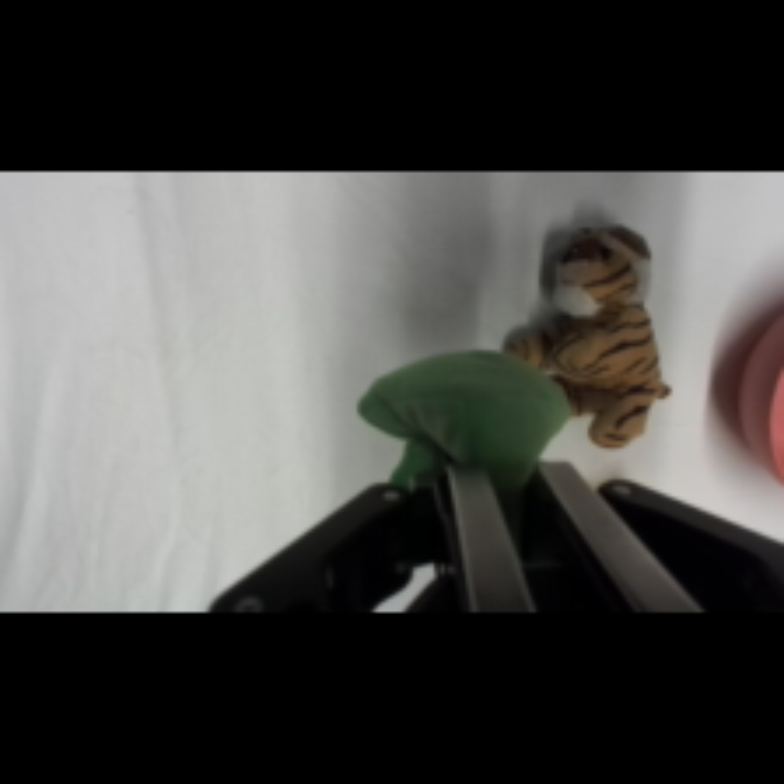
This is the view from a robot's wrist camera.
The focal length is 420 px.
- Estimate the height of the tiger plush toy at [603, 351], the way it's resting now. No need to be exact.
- About 3 in.
